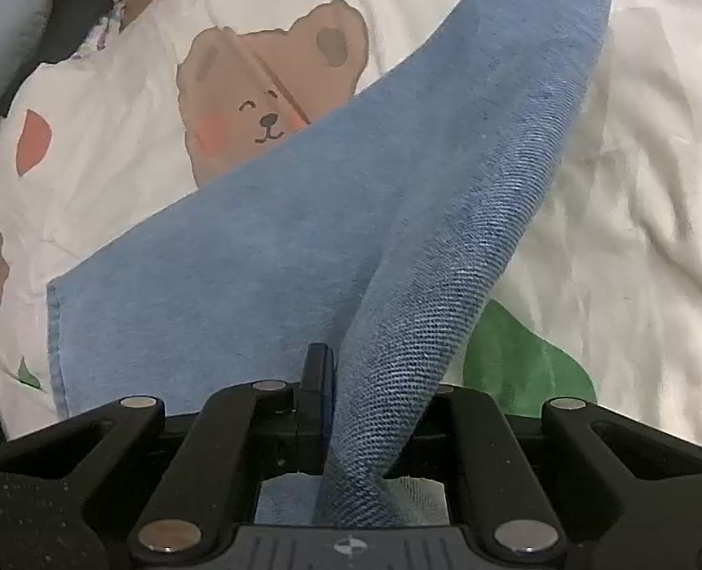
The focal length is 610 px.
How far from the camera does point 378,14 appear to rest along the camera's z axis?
14.43 inches

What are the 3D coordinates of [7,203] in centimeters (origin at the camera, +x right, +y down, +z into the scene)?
(-43.4, -9.3, 68.0)

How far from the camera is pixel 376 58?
363mm

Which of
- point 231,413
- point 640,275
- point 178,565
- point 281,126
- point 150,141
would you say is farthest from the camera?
point 150,141

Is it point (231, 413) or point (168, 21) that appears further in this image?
point (168, 21)

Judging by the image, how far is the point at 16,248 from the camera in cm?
68.6

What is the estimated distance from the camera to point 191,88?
19.32 inches

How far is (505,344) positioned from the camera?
28.4 cm

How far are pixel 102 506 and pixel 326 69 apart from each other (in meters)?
0.367

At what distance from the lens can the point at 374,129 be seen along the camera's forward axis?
283 millimetres

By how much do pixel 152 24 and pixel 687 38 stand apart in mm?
510

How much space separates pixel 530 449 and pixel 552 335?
0.618 ft

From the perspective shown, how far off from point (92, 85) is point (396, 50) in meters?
0.422

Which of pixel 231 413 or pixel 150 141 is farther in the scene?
pixel 150 141

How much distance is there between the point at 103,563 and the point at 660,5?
0.302 m

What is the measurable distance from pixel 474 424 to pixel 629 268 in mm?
186

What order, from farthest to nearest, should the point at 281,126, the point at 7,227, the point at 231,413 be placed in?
the point at 7,227 → the point at 281,126 → the point at 231,413

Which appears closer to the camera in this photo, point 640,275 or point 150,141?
point 640,275

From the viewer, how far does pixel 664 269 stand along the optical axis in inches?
9.26

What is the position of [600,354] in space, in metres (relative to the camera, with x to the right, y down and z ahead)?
(0.108, 0.032, 0.251)

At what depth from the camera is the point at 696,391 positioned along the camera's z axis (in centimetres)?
21.9

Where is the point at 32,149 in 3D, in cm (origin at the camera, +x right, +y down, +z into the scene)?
(-37.8, -15.2, 63.8)

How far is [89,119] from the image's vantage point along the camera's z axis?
23.91 inches
